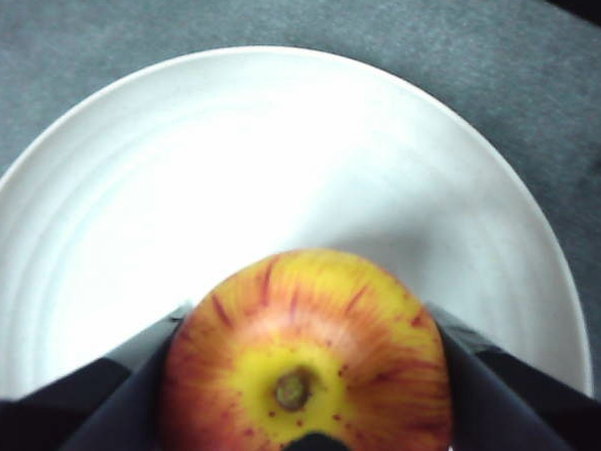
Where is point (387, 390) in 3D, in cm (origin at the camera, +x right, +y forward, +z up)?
(1.7, 8.7, -3.2)

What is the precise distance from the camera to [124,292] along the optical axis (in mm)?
166

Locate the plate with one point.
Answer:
[231,190]

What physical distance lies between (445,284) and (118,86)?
12.7 centimetres

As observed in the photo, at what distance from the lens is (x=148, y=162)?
162 millimetres

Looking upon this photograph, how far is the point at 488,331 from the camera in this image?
14.9 centimetres

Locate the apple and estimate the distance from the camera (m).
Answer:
[306,362], 0.088 m

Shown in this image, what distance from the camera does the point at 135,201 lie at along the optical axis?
0.17 metres

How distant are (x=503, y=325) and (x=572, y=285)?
0.03 meters

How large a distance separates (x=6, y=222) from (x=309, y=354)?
4.71 inches

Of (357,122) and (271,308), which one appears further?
(357,122)

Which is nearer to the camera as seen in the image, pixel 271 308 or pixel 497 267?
pixel 271 308

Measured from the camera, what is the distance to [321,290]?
94mm

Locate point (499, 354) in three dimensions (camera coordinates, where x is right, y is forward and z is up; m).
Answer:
(0.044, 0.101, -0.029)

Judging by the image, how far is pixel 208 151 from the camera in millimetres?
164

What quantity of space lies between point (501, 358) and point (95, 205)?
13.7 centimetres

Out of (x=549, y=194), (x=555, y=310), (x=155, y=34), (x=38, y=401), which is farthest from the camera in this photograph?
(x=155, y=34)

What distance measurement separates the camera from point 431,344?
0.313 ft

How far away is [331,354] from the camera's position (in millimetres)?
88
